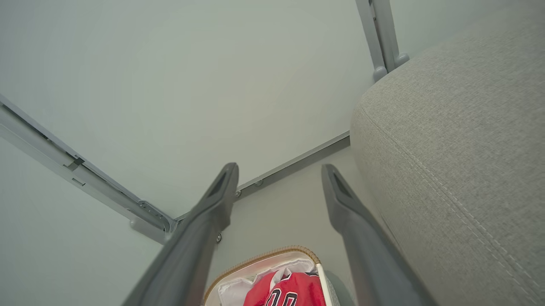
**I want to know how far the spot at pixel (397, 185) is from the camera. No need to be exact.**
262 mm

**I want to know how far the spot at pixel (148, 133) is from the camera. No need to be exact.**
663 mm

**I want to know how far the spot at pixel (335, 116) is from the camera. No need to be exact.**
689 mm

